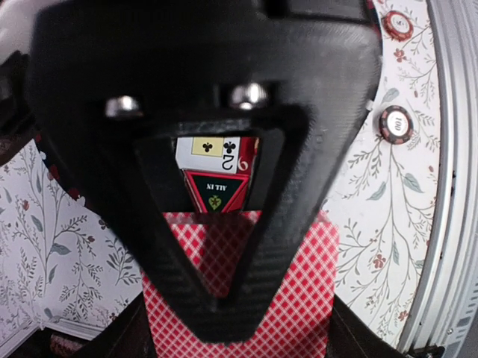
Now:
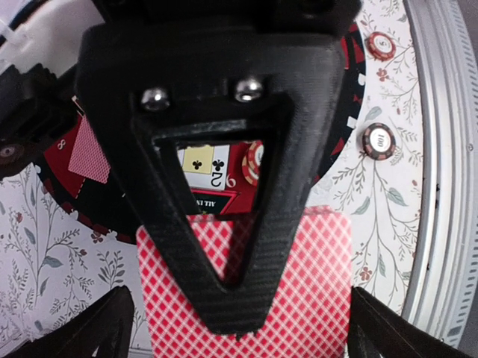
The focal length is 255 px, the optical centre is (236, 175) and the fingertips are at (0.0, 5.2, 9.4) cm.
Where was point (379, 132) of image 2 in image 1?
[397, 115]
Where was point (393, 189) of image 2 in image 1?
[410, 175]
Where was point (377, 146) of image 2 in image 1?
[394, 130]
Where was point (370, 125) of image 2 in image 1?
[388, 108]
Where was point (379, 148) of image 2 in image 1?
[396, 132]
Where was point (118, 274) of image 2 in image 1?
[127, 260]
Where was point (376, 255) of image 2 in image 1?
[391, 242]
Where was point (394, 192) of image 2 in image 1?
[411, 177]
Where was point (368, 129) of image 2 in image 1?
[385, 111]
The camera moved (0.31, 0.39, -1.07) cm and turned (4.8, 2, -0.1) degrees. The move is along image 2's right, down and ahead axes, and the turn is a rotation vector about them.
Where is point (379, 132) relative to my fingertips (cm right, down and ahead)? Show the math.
In image 1: (397, 115)
Lens distortion: too large to triangulate
Estimated depth ≈ 24.4 cm
Right of the camera ≈ 15.5 cm
Down from the camera ≈ -4.7 cm
From the fingertips = (right, down, depth) - fingertips = (15.5, -4.7, 24.4) - (0.0, 5.2, 9.4) = (15.5, -9.9, 15.0) cm
Between the fingers? no
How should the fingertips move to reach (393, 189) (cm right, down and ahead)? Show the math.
In image 1: (410, 175)
Lens distortion: too large to triangulate
Estimated depth ≈ 25.1 cm
Right of the camera ≈ 17.8 cm
Down from the camera ≈ 1.6 cm
From the fingertips = (right, down, depth) - fingertips = (17.8, 1.6, 25.1) - (0.0, 5.2, 9.4) = (17.8, -3.6, 15.7) cm
Between the fingers? no
